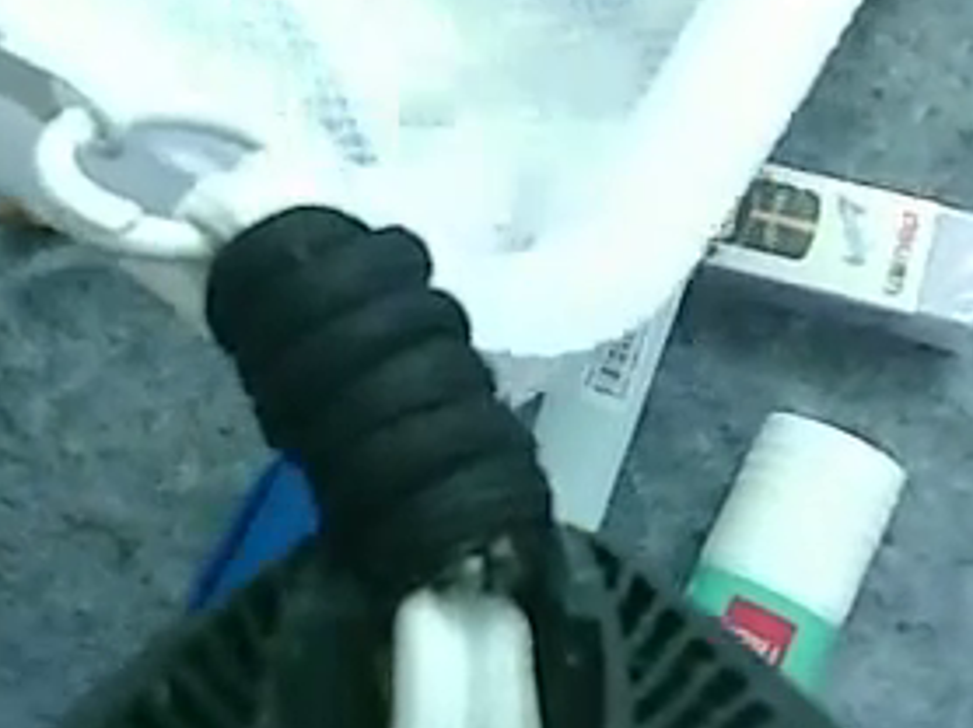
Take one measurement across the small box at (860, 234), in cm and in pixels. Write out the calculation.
Physical span ≈ 1.7 cm
Endpoints: (836, 307), (876, 188)
Apparent span = √((876 − 836)² + (307 − 188)²) = 126 px
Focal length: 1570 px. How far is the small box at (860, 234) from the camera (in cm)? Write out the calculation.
Distance from the camera = focal length × physical span ÷ apparent span = 1570 × 1.7 ÷ 126 = 21.2 cm
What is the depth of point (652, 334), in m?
0.198
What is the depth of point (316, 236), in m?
0.118
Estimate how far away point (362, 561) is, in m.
0.116
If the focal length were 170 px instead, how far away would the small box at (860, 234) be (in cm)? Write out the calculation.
Distance from the camera = focal length × physical span ÷ apparent span = 170 × 1.7 ÷ 126 = 2.3 cm
